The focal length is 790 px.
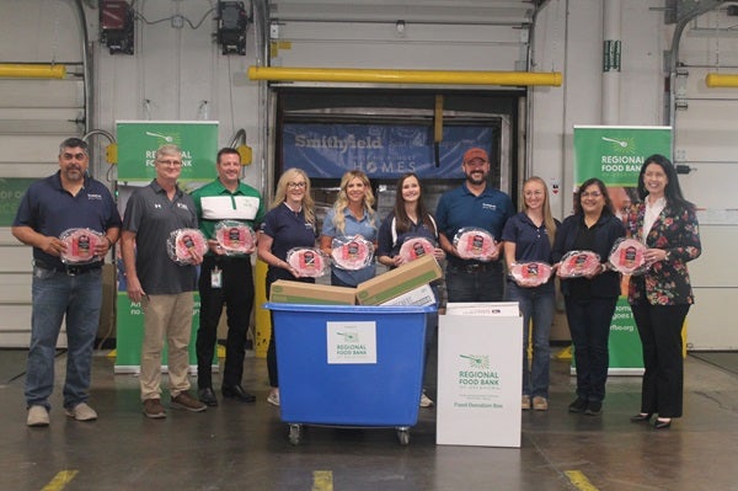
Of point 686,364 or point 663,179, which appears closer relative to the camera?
point 663,179

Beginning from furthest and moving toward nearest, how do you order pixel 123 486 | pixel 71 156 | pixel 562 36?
pixel 562 36
pixel 71 156
pixel 123 486

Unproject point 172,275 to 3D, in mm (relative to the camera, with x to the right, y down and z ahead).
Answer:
(-1206, 182, 4879)

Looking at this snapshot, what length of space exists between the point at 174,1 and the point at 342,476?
5.65m

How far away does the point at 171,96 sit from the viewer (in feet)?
26.1

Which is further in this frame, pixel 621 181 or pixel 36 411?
pixel 621 181

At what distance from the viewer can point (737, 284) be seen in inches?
320

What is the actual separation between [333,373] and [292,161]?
4.31 m

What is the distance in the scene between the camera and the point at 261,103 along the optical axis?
7930 millimetres

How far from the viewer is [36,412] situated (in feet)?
15.5

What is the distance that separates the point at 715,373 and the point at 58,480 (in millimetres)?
5478

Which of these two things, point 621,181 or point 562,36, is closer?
point 621,181

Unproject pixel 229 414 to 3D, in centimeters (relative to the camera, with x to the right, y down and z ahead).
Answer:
(-90, 108, 511)

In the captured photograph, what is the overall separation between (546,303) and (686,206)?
1041 mm

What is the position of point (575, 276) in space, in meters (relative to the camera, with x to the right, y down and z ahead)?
(1.28, 0.19, 4.94)

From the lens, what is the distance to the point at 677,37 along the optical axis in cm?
784

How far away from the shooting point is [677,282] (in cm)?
471

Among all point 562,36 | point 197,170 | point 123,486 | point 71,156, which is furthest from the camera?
point 562,36

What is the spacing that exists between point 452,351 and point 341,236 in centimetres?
110

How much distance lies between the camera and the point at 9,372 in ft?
21.6

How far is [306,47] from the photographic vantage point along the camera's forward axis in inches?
311

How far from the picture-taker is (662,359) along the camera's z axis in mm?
4789

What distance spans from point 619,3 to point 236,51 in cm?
383
